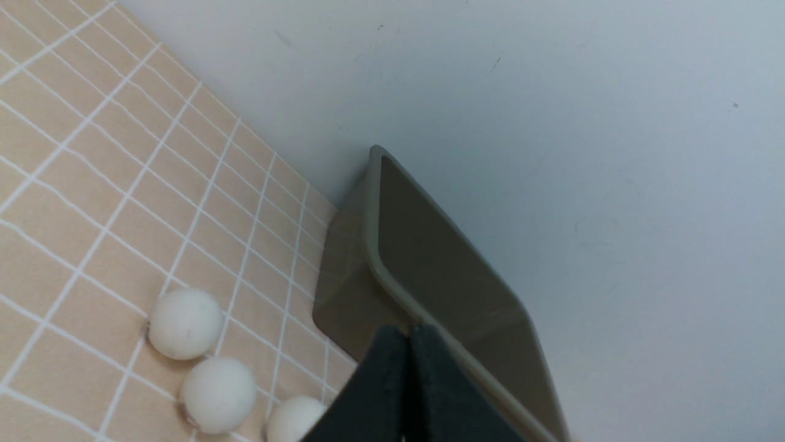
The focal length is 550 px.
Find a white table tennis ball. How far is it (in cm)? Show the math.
Position in the image: (186, 317)
Endpoints: (183, 359), (188, 288)
Apparent span = √((188 - 183)² + (359 - 288)²) = 71 px
Actual span ≈ 3.8 cm
Depth = focal length · actual span / apparent span = 550 · 3.8 / 71 = 29.4 cm
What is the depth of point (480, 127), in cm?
57.0
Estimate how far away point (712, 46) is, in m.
0.521
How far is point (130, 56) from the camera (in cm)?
45.4
